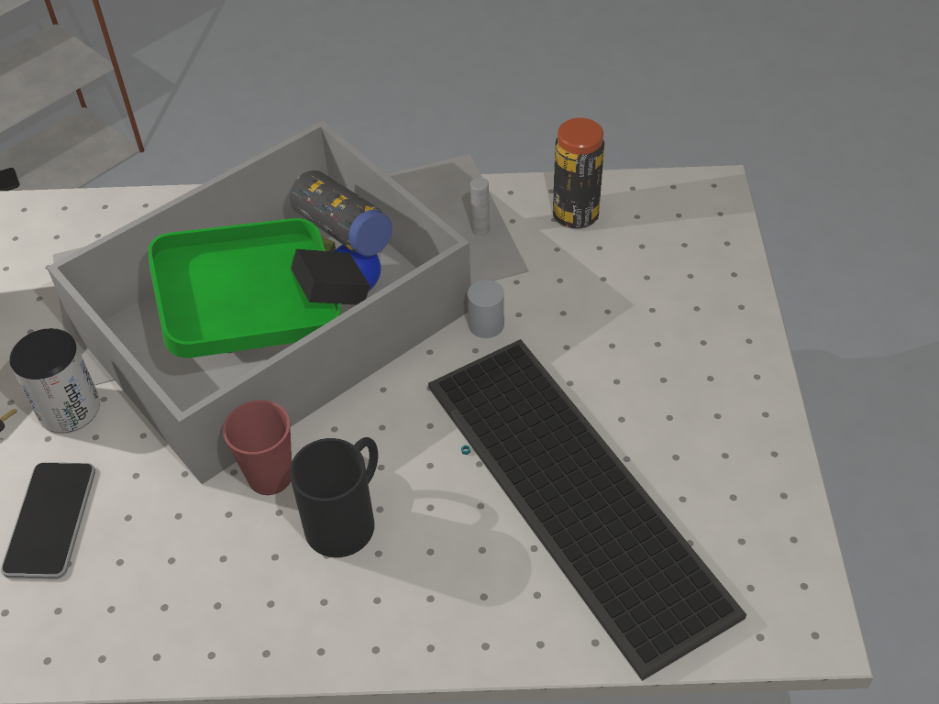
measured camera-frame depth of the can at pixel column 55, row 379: 1.33 meters
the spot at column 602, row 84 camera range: 3.02 meters
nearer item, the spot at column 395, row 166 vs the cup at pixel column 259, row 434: the cup at pixel column 259, row 434
